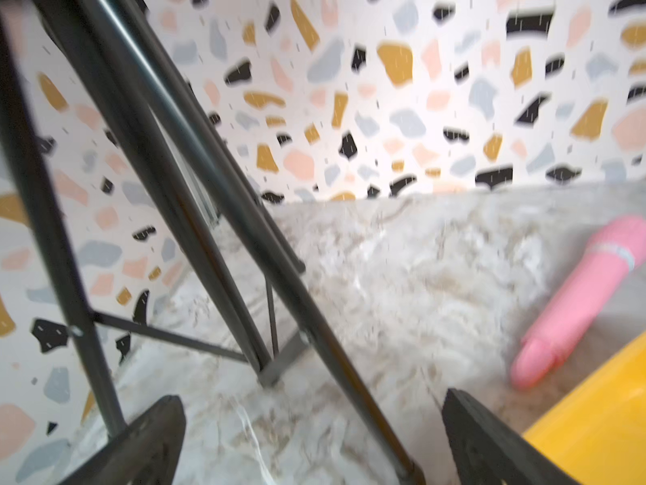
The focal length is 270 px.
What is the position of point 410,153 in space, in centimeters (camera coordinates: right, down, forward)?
(14.2, -13.5, 45.5)

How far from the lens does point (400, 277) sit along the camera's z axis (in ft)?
1.13

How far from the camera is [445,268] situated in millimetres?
342

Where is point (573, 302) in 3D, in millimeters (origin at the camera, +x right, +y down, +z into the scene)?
(228, 51, 253)

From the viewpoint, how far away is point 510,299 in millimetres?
297

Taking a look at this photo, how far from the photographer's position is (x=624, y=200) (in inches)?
15.15

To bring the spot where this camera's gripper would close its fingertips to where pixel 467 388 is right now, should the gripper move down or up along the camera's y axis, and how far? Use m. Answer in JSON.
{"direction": "down", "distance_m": 0.067}

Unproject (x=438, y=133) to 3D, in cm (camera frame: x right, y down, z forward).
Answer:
(17.8, -15.8, 43.2)

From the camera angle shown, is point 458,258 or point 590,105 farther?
point 590,105

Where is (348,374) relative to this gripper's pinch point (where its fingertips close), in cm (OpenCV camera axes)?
(1.7, 1.4, 5.3)

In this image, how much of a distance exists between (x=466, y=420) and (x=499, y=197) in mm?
432

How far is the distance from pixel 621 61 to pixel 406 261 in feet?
1.17

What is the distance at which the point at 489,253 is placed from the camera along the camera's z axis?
34.9cm

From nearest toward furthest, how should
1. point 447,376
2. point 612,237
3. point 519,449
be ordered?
point 519,449 < point 447,376 < point 612,237

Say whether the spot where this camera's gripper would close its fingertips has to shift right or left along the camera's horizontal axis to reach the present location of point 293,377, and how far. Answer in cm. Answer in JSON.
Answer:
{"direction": "left", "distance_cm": 2.7}

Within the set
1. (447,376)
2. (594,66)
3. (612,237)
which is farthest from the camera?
(594,66)

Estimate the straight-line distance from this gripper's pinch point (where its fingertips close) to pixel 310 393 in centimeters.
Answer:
18.4

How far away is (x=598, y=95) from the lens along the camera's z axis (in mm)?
384

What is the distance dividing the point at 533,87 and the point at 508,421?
0.40 metres

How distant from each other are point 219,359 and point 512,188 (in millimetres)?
511

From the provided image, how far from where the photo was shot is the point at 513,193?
43.1 cm

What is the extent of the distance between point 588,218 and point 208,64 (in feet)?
1.83

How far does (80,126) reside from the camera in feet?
1.05

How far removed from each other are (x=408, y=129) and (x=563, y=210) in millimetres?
239

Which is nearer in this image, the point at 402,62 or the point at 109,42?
the point at 109,42

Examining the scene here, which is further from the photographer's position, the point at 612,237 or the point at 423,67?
the point at 423,67

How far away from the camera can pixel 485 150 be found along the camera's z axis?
44.1 cm
